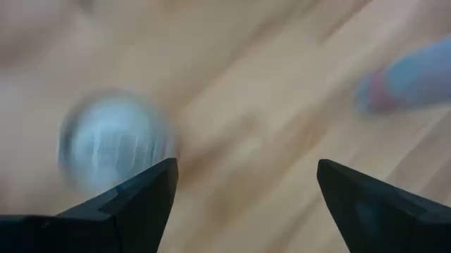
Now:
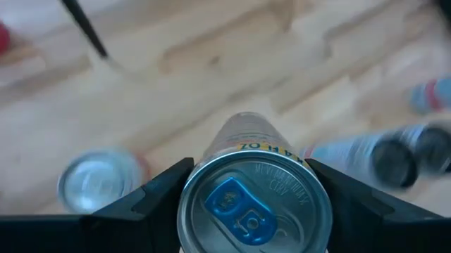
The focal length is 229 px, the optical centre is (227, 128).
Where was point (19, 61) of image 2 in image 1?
out of view
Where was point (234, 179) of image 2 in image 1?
moved
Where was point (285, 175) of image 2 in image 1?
moved
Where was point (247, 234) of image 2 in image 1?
out of view
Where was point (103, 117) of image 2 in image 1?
[106, 71]
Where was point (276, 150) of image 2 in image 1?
moved
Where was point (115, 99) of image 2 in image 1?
[117, 46]
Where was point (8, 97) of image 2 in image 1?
out of view
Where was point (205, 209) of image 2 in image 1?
moved
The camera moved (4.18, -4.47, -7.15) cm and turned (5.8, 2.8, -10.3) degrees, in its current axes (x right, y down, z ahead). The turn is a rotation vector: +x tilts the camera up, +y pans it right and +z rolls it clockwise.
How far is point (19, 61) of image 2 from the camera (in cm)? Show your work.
In image 1: out of view, so can't triangulate
Depth ≈ 30.7 cm
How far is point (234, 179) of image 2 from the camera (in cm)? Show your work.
In image 1: it moved, so can't triangulate
Depth ≈ 7.6 cm
